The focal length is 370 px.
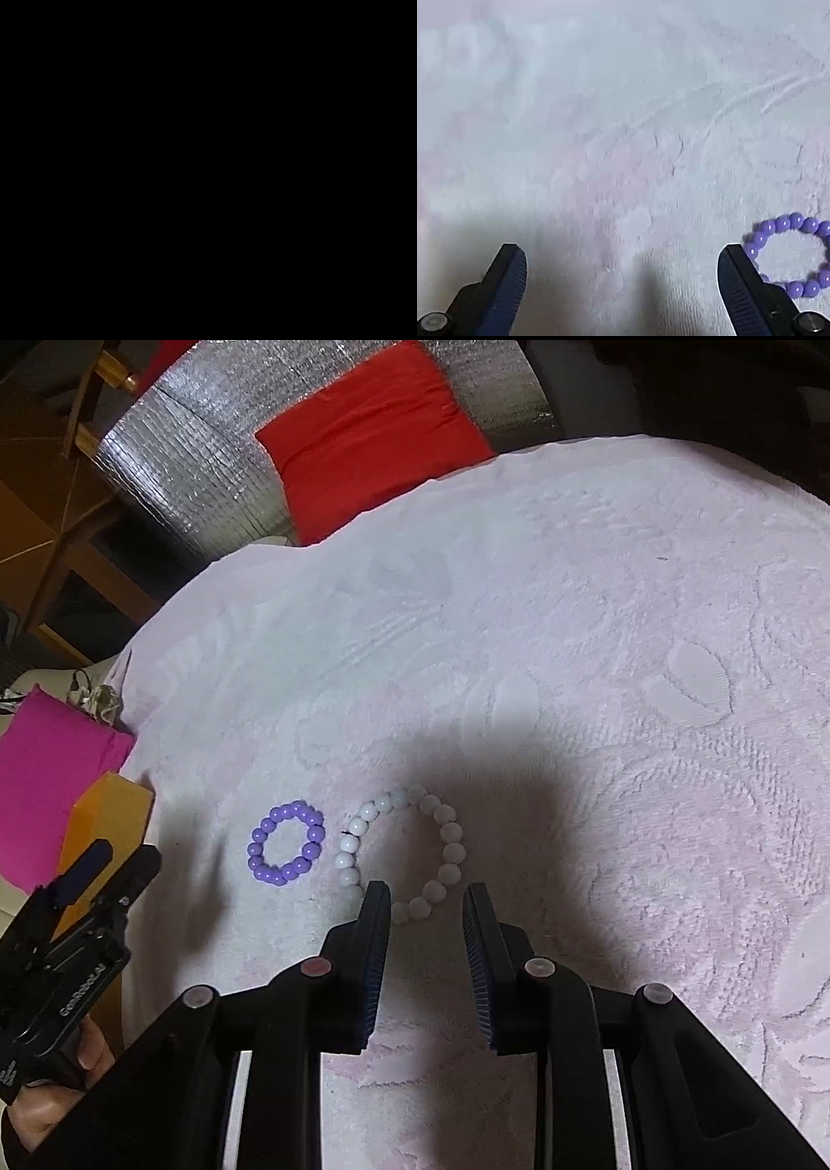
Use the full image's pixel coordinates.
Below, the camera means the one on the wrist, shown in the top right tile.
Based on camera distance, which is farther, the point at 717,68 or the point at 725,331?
the point at 717,68

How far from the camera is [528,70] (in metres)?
0.343

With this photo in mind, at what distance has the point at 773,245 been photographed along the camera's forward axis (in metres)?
0.181

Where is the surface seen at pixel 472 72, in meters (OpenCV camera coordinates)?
(-0.167, -0.105, 0.369)

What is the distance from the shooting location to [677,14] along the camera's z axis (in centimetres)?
39.1

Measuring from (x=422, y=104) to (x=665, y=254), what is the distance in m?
0.308

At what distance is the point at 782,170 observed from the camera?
0.700 feet

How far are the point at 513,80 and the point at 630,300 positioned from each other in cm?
24.6

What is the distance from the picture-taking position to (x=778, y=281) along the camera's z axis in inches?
6.46

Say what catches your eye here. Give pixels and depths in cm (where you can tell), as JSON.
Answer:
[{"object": "pale pink towel", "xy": [619, 105], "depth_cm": 28.0}, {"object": "purple bead bracelet", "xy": [800, 254]}]

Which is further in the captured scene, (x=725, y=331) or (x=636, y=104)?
(x=636, y=104)

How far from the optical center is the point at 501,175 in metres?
0.247

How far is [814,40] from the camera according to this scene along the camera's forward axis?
1.058ft

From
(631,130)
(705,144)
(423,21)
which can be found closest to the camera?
(705,144)

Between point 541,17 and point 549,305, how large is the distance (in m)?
0.381

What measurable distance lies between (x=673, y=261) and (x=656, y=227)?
24mm

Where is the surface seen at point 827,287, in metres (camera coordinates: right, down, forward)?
(0.103, 0.061, 0.157)

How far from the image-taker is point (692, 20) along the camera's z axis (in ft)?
1.232
